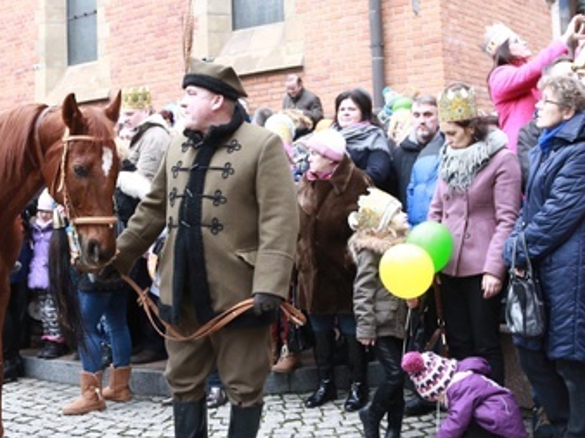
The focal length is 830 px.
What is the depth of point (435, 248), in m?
4.781
